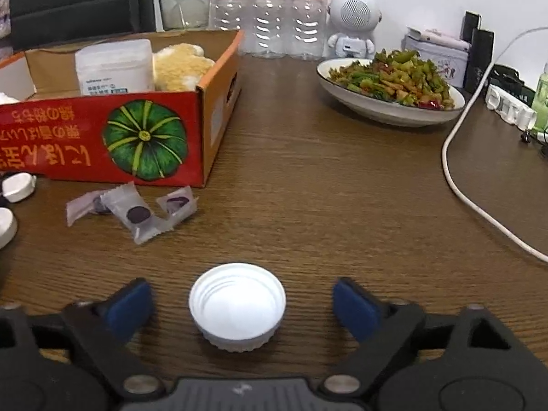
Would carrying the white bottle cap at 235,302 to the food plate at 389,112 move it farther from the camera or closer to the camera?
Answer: farther
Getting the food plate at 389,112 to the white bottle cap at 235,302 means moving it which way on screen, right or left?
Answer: left
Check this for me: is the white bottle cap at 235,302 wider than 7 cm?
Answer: no
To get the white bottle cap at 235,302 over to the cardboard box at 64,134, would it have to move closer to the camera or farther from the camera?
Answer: farther
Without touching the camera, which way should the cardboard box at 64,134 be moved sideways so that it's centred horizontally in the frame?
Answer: right
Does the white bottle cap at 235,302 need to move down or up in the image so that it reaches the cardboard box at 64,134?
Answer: up
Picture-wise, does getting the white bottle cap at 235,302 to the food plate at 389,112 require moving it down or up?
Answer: up
